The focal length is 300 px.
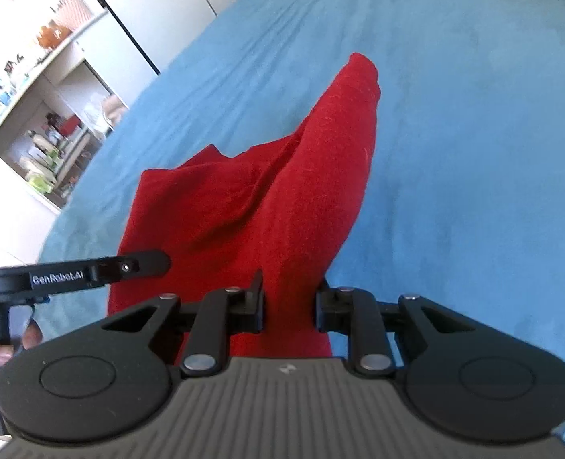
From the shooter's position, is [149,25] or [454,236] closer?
[454,236]

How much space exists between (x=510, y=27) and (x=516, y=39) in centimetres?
4.6

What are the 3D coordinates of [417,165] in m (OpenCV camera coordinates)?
(0.125, -0.058, 0.251)

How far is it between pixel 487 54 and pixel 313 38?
32.7 centimetres

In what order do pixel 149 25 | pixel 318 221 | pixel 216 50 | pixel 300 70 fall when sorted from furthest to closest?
1. pixel 149 25
2. pixel 216 50
3. pixel 300 70
4. pixel 318 221

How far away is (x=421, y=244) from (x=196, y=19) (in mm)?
1294

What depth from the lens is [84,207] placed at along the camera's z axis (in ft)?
1.628

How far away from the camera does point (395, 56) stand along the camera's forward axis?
355mm

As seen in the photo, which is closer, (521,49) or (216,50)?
(521,49)

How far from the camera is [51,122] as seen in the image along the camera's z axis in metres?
0.867

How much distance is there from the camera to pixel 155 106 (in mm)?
592

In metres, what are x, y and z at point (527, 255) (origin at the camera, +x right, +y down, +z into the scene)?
(0.183, 0.023, 0.168)

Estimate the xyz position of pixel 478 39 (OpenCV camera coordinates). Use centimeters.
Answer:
(29.1, -27.7, 30.3)

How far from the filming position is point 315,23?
20.67 inches

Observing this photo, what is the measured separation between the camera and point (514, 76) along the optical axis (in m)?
0.245

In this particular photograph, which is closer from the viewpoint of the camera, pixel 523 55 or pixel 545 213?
pixel 545 213

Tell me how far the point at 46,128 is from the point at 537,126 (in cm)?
140.9

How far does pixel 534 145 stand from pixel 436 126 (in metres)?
0.108

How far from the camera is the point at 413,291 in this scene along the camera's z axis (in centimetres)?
19.9

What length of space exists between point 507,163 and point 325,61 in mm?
323

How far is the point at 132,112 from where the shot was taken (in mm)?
626

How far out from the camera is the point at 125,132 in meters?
0.580

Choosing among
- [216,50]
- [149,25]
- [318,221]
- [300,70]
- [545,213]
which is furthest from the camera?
[149,25]
